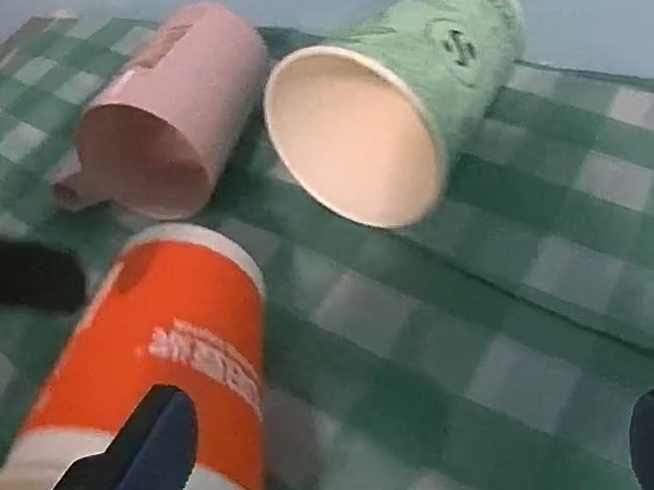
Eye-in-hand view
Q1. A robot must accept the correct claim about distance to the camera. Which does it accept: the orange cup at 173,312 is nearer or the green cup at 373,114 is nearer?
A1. The orange cup is nearer.

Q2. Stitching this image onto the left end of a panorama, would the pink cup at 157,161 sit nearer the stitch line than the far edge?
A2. No.

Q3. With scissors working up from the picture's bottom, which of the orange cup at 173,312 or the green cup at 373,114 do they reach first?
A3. The orange cup.

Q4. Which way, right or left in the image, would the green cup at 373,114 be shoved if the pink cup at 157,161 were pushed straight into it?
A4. Right.

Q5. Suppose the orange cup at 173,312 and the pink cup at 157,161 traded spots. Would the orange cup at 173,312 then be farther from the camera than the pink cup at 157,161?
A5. Yes.

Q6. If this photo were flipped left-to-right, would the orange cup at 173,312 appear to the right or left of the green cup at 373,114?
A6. Right.

